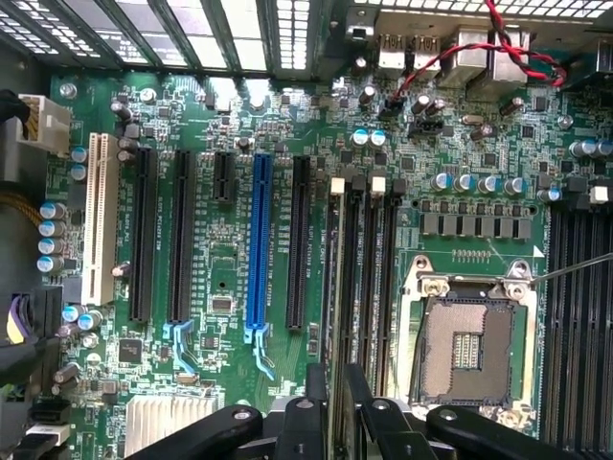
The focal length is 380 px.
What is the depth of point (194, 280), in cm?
20.3
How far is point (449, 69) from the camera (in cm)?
18.8
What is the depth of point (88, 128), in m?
0.200
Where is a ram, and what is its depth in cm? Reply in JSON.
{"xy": [336, 287], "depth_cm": 20.3}
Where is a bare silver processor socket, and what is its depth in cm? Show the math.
Position in the image: (471, 346)
Opposite edges: (398, 338), (536, 344)
Span in pixels = sqrt((536 - 398)**2 + (344 - 338)**2) = 138 px
Physical span ~ 7.9 cm
Depth = focal length * physical span / span in pixels = 380 * 7.9 / 138 = 21.8 cm
